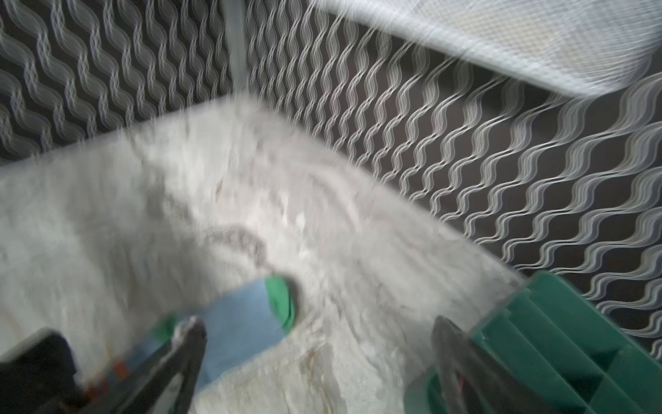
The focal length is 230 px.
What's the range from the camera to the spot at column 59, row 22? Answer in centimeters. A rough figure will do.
44 centimeters
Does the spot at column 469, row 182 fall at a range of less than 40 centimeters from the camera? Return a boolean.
false
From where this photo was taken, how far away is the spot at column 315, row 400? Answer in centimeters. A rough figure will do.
29 centimeters
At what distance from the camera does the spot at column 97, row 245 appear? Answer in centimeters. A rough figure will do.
38 centimeters
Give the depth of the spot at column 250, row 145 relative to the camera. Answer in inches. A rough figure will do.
24 inches
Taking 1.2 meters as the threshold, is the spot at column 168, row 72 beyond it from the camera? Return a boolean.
false
